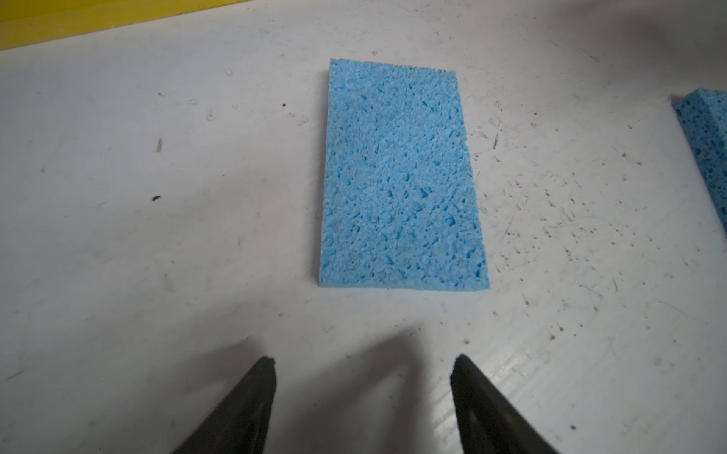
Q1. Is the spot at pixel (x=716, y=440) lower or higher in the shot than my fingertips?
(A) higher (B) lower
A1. B

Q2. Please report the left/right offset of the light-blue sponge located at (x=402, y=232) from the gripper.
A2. Right 19 mm

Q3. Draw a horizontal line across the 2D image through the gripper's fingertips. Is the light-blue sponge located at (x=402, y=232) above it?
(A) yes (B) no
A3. A

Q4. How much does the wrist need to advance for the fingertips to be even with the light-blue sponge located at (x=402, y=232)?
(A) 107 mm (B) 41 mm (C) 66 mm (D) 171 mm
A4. B

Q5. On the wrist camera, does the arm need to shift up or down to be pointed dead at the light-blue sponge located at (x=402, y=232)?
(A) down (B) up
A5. B

